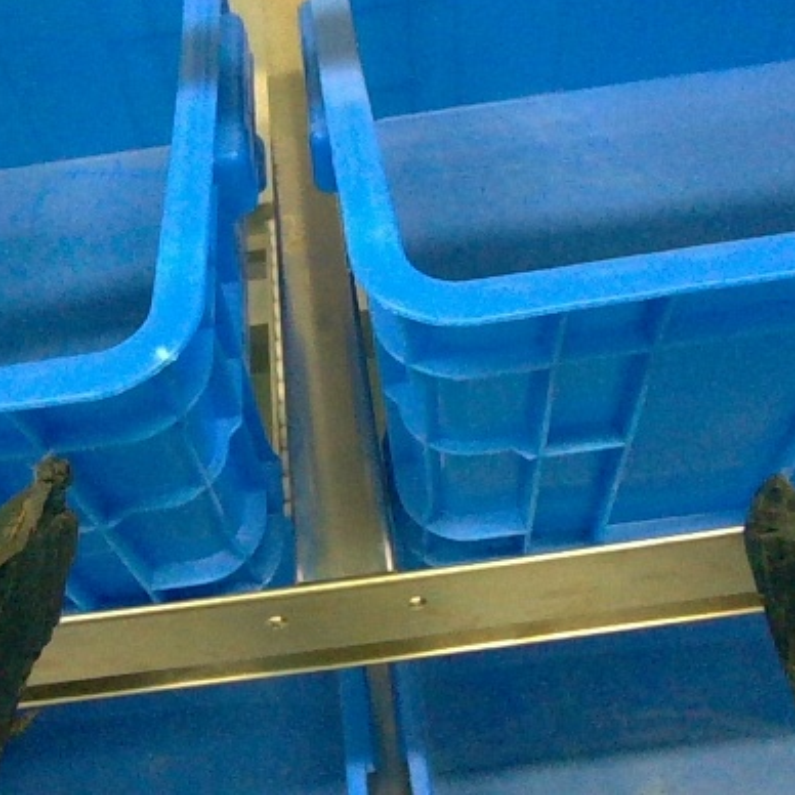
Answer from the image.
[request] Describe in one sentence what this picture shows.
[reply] Blue open-topped bins sit side by side on a metal rack, with the dark tips of a gripper at the left and right edges.
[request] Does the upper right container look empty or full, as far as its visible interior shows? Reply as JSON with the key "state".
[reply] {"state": "empty"}
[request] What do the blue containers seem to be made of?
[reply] They seem to be made of moulded plastic.
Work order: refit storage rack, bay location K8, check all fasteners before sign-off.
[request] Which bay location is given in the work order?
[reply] Bay K8
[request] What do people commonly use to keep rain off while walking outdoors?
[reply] An umbrella
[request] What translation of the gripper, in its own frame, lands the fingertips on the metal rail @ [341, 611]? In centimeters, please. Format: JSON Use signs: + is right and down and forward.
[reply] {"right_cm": -0.7, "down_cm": 19.5, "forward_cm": 15.1}
